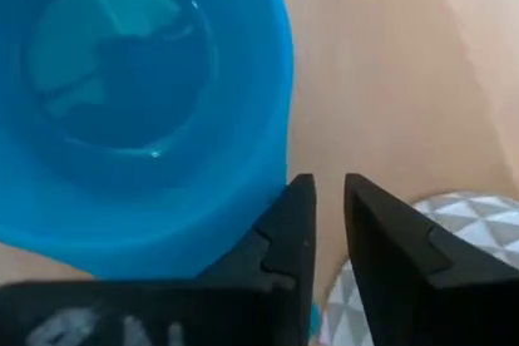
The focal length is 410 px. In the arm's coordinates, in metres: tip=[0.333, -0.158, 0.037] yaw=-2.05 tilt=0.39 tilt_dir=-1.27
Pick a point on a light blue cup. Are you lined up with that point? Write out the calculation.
Light blue cup: pixel (75, 168)
Where the gripper would land: (284, 167)
Gap right in the picture ≈ -0.068 m
Gap up in the picture ≈ 0.007 m
Picture right, in the arm's axes = (cos(yaw), sin(yaw)) = (cos(-2.05), sin(-2.05)) = (-0.461, -0.887)
Picture up, in the arm's axes = (-sin(yaw), cos(yaw)) = (0.887, -0.461)
Move = gap right * picture right + gap up * picture up = -0.068 * (-0.461, -0.887) + 0.007 * (0.887, -0.461) = (0.038, 0.057) m
Target = tip + move = (0.333, -0.158) + (0.038, 0.057) = (0.371, -0.101) m
Length of the move = sqrt(0.038^2 + 0.057^2) = 0.069 m
Lined up (within 0.02 m)? 0.069 >= 0.02, so no
